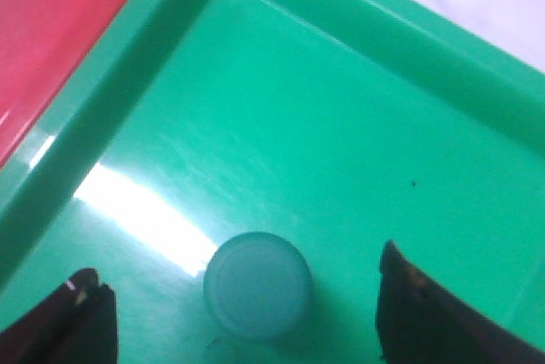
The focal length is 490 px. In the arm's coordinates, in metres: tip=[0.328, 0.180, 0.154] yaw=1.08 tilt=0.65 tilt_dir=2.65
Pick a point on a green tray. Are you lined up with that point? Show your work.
Green tray: at (266, 91)
Spot straight below the gripper: (245, 305)
Offset right in the picture ≈ 0.014 m
Offset up in the picture ≈ 0.111 m
Picture right, in the arm's axes = (cos(yaw), sin(yaw)) = (cos(1.08), sin(1.08)) = (0.471, 0.882)
Picture up, in the arm's axes = (-sin(yaw), cos(yaw)) = (-0.882, 0.471)
Move = offset right × picture right + offset up × picture up = 0.014 × (0.471, 0.882) + 0.111 × (-0.882, 0.471) = (-0.091, 0.065) m
Goal = tip + move = (0.328, 0.180) + (-0.091, 0.065) = (0.237, 0.245) m
Length of the move = √((-0.091)² + 0.065²) = 0.112 m
Lined up (within 0.02 m)? 0.112 ≥ 0.02, so no
